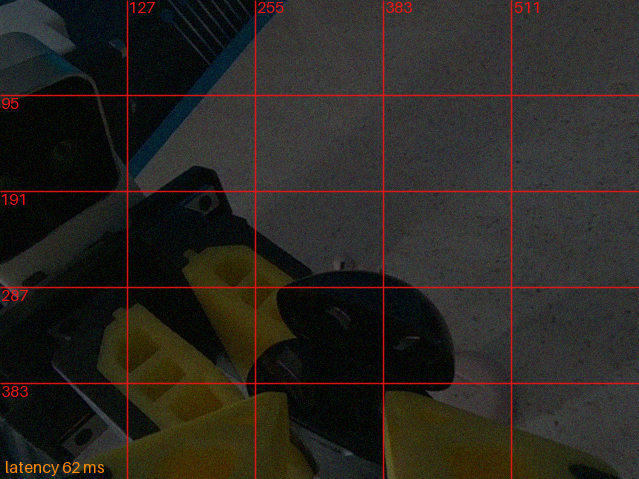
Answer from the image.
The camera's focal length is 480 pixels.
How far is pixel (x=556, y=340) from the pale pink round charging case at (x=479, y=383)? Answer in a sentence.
The distance is about 2.1 inches.
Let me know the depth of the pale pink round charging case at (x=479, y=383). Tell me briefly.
Approximately 9.9 inches.
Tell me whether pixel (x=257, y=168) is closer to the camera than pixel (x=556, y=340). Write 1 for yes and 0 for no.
0
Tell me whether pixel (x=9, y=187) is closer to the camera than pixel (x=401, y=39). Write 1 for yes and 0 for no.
1
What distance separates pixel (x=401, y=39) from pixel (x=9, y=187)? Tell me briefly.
About 18.8 inches apart.
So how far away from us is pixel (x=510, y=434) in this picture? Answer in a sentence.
It's about 2.8 inches away.
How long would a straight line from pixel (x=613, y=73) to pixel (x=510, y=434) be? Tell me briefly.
About 14.2 inches apart.
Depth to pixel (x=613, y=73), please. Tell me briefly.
13.4 inches or so.
